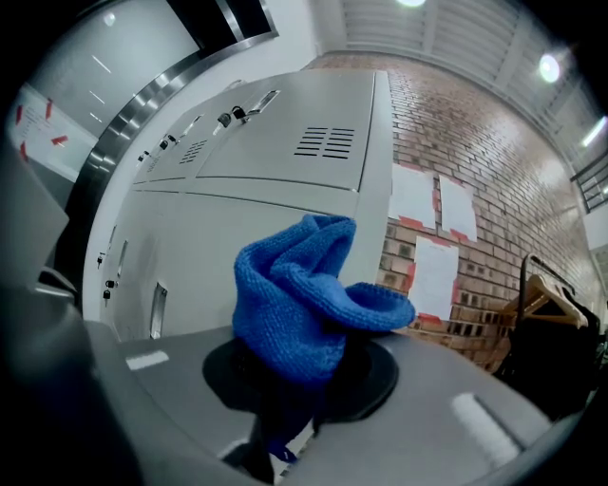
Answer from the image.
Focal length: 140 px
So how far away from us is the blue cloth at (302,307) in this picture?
approximately 6.1 cm

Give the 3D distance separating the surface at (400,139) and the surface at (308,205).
approximately 95.2 cm

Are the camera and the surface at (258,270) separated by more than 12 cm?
nope

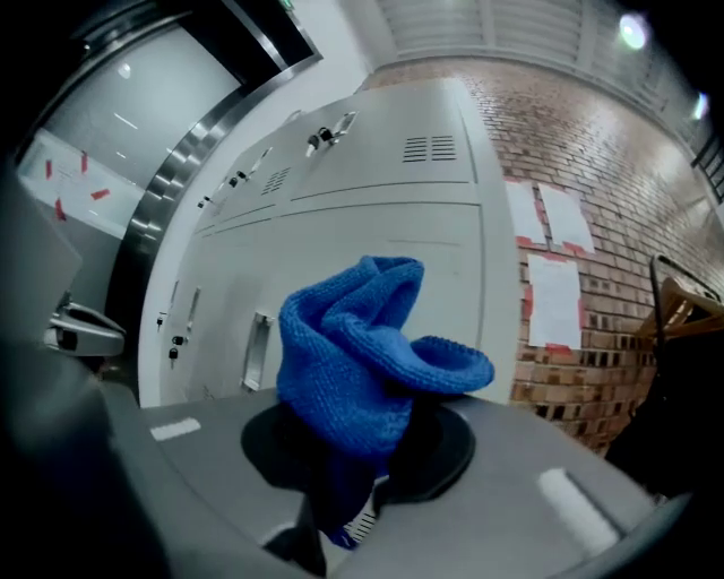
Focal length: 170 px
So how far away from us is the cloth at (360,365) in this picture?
approximately 6.2 cm

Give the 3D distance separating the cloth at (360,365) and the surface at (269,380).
approximately 17.3 cm

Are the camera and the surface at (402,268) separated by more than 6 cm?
yep

